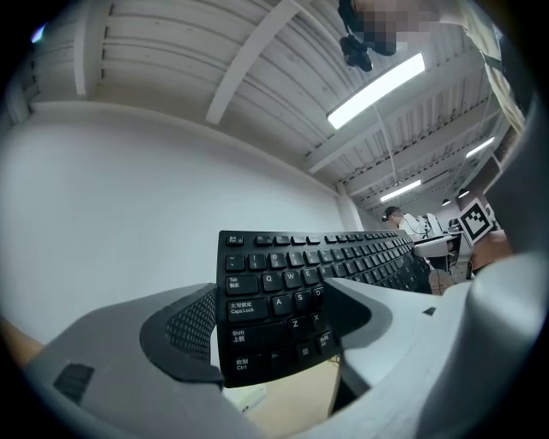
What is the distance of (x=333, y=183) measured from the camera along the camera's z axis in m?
3.104

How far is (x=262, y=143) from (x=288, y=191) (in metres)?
0.752

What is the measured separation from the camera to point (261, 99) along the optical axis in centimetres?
121.4

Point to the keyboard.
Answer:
(300, 274)

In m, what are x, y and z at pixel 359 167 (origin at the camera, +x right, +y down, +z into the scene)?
(2.082, -1.228, 2.672)

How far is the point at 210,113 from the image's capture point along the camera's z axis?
1.021 m

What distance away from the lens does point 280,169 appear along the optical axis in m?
1.836

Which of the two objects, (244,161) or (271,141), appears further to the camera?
(271,141)

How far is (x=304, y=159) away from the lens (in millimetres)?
2255

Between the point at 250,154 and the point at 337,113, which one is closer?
the point at 337,113

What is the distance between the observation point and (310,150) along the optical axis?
210.1 centimetres

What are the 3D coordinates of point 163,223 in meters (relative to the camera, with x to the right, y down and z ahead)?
(-0.745, 0.035, 0.715)

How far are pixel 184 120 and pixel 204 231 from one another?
44.26 inches

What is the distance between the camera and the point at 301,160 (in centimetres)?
217.5

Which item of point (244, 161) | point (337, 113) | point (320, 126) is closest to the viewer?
point (337, 113)

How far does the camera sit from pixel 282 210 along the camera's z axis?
1548 millimetres

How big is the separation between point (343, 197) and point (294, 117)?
2.269 m

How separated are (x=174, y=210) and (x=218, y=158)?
2.276 feet
